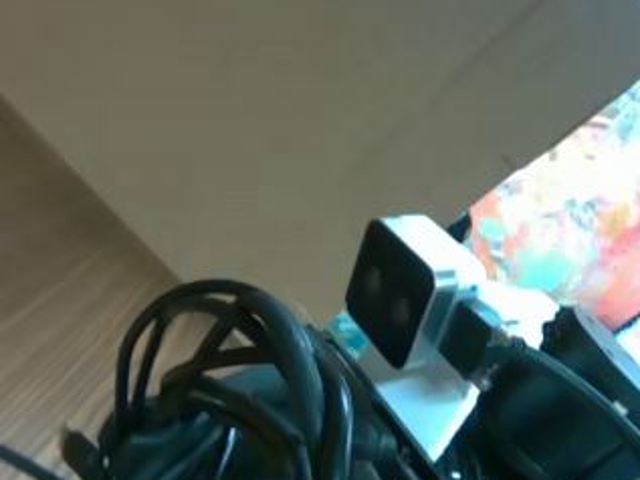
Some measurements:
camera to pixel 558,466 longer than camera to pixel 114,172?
no
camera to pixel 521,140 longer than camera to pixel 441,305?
yes
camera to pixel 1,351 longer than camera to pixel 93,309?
no
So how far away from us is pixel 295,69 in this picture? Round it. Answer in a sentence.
It's roughly 32 in from the lens.
